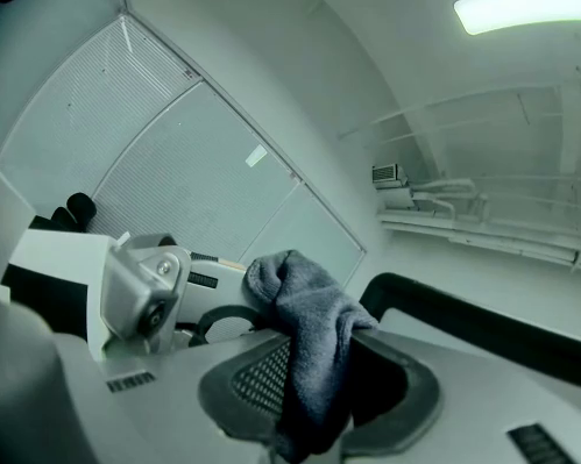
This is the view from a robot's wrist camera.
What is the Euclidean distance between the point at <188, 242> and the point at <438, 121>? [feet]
7.9 feet
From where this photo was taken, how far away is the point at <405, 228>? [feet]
5.2 feet
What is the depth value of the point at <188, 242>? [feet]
3.8 feet
